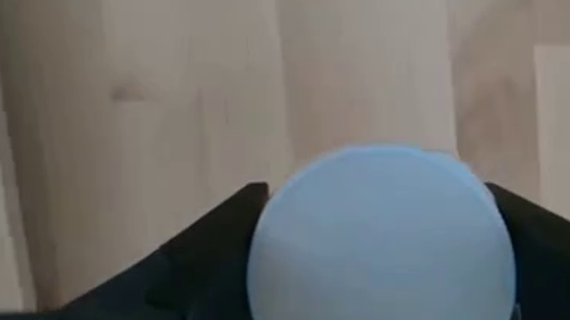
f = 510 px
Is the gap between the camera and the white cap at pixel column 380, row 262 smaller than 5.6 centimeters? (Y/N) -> N
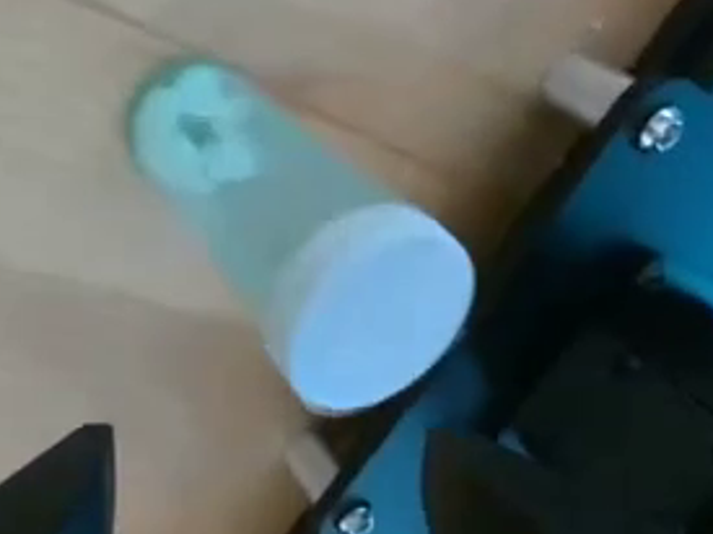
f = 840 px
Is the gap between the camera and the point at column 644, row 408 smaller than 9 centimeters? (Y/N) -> N
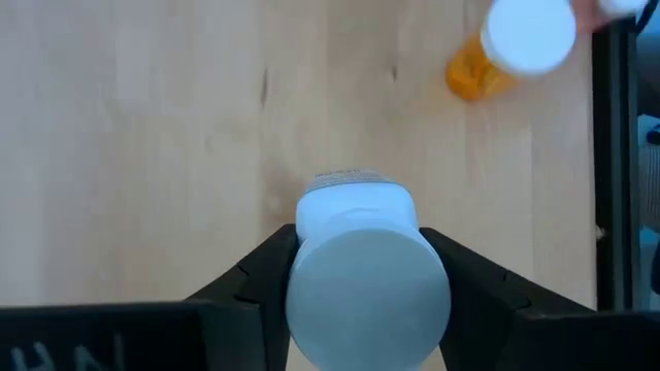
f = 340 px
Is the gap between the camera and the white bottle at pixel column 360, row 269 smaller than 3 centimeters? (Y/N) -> N
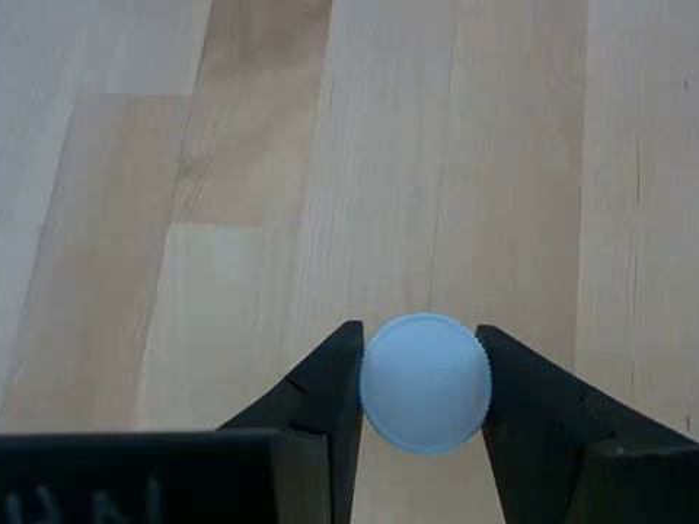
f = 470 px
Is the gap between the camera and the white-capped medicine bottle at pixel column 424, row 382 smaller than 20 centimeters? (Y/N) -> Y
